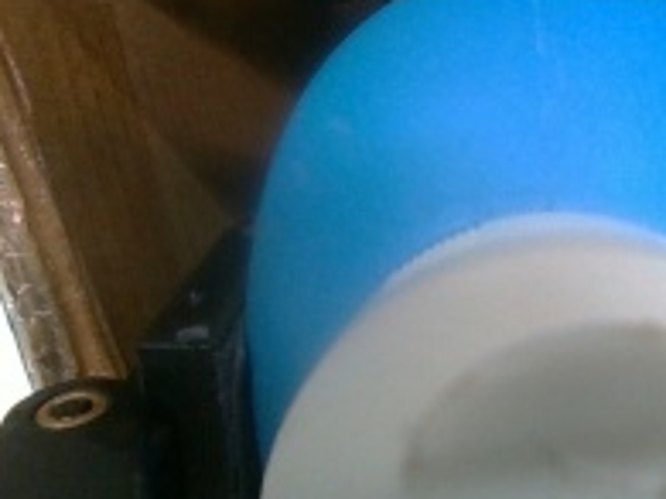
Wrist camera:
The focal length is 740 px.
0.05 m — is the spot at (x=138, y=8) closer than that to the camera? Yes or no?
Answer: No.
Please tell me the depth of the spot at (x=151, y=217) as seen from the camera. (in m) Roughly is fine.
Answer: 0.09 m.
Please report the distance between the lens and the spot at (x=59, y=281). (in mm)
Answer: 79 mm.
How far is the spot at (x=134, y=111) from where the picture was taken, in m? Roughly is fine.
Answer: 0.10 m.
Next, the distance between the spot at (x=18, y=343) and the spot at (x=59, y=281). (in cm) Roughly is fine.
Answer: 1 cm.
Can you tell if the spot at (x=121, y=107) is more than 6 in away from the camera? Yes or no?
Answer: No.
